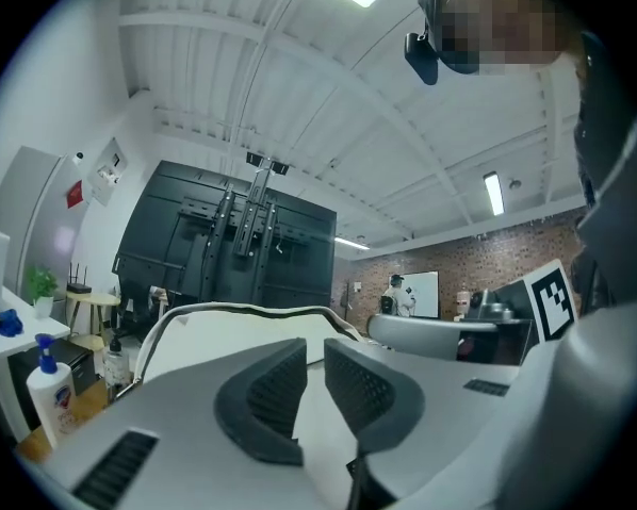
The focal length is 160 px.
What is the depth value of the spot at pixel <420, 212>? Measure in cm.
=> approximately 319 centimetres
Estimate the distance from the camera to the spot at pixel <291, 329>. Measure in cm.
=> approximately 24 centimetres
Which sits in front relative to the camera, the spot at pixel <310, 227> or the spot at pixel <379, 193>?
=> the spot at pixel <310, 227>
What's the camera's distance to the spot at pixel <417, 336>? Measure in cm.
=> approximately 10 centimetres
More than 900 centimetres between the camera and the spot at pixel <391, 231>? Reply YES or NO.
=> NO
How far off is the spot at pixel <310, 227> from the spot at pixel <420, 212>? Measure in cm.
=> approximately 327 centimetres
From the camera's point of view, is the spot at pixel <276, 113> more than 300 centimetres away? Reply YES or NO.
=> NO
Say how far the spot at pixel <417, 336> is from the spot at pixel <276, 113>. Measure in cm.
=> approximately 231 centimetres
